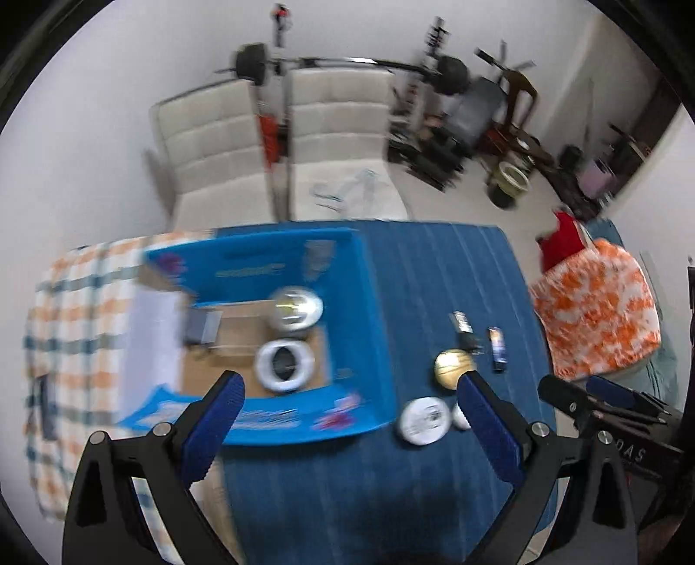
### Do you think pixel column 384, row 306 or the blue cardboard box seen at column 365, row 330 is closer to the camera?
blue cardboard box seen at column 365, row 330

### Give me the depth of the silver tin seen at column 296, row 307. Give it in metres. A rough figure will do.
0.35

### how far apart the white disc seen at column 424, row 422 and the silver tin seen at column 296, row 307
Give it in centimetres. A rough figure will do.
24

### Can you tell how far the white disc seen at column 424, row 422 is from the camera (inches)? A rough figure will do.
13

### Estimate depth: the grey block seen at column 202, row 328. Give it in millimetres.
353

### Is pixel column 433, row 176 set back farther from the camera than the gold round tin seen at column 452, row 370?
yes

